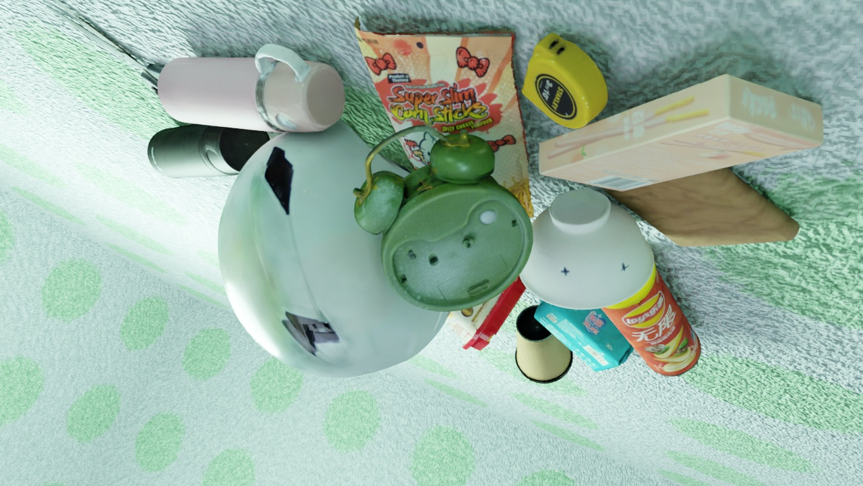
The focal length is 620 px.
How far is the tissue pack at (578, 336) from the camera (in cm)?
80.3
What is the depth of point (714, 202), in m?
0.483
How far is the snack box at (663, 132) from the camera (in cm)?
40.3
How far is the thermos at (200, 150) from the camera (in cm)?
75.2
